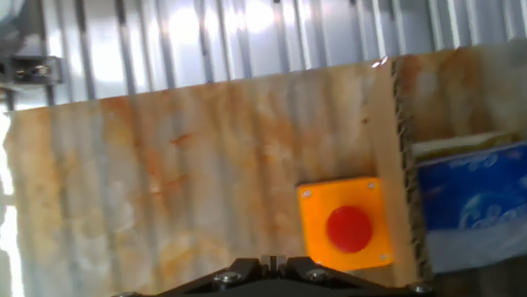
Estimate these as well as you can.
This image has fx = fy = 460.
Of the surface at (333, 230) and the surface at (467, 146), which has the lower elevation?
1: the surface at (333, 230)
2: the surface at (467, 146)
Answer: 2
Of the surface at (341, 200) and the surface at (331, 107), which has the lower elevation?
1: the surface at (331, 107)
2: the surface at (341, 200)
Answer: 1
